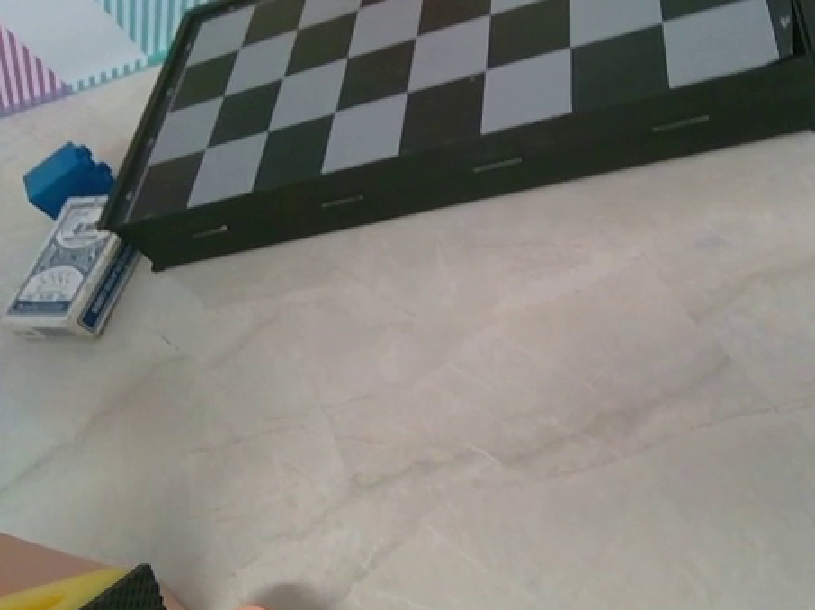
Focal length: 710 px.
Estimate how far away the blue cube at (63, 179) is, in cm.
42.1
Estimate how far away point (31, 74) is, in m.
0.579
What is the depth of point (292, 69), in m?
0.379
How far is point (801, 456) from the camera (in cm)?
23.0
